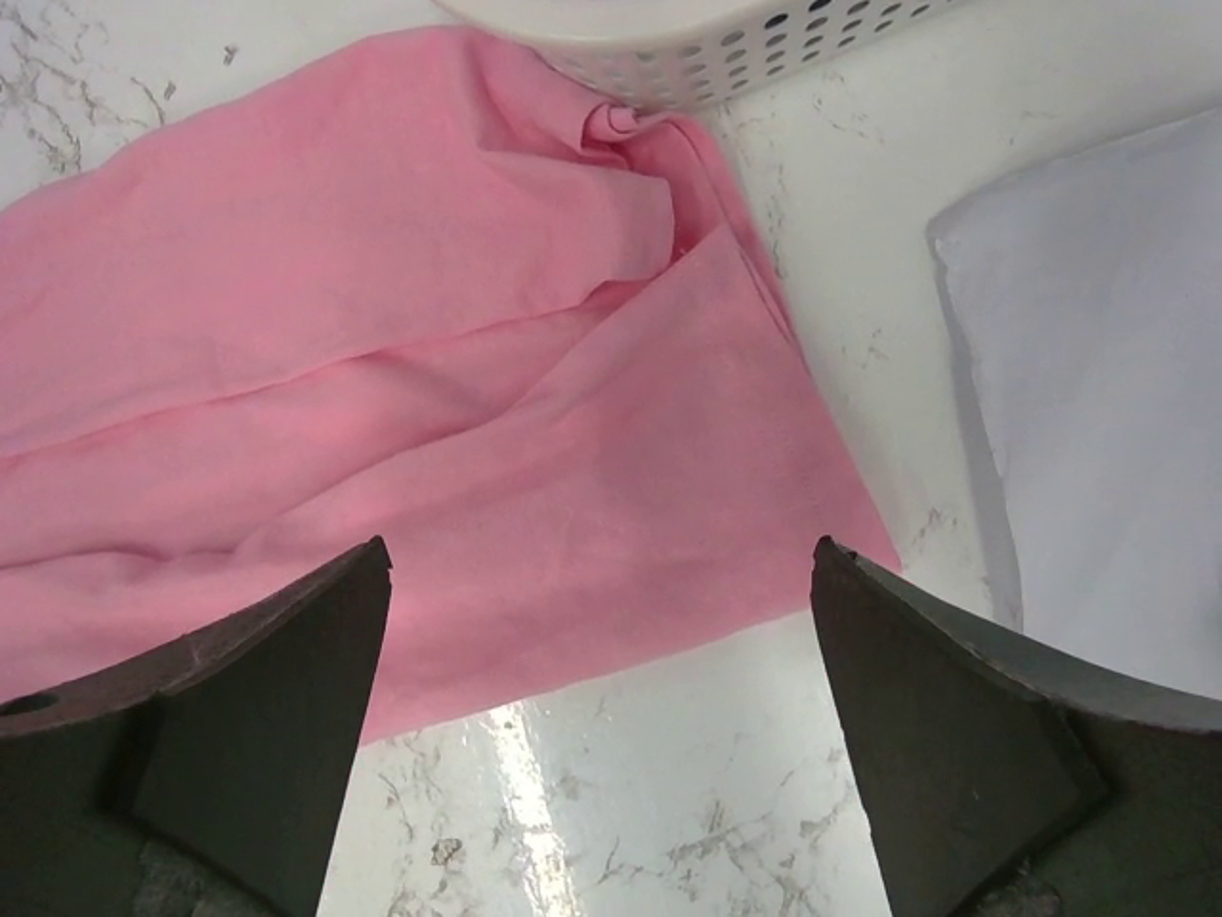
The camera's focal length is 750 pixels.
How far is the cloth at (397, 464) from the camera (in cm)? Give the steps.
Real span ≈ 23.6 cm
Opposite edges: (282, 82), (472, 709)
Apparent span = √((472 - 282)² + (709 - 82)²) = 655 px
Distance from the camera = focal length × real span / apparent span = 750 × 23.6 / 655 = 27.0 cm
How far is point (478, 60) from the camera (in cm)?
25.1
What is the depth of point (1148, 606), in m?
0.21
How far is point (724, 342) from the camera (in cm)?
24.1
